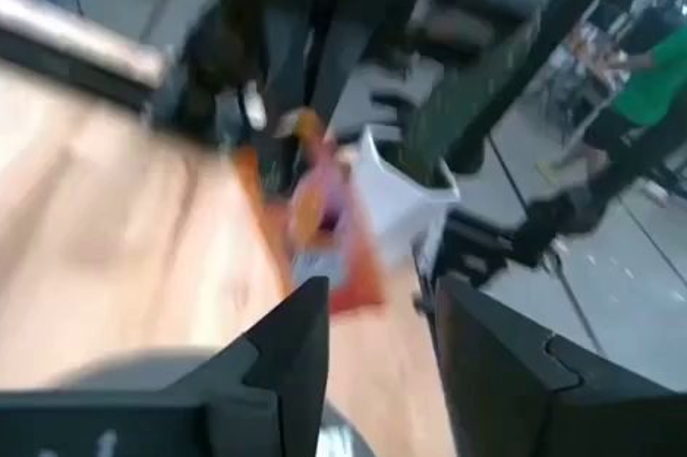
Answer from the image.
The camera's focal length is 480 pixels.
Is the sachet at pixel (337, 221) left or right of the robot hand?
Left
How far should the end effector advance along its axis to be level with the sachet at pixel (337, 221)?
2 inches
